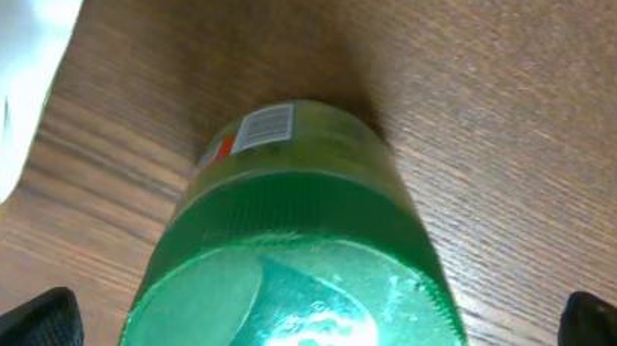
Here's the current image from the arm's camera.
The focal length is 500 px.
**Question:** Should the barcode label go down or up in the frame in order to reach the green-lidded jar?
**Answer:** Down.

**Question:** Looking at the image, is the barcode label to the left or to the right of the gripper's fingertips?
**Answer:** Left.

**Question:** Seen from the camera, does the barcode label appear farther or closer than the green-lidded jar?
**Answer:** Farther.

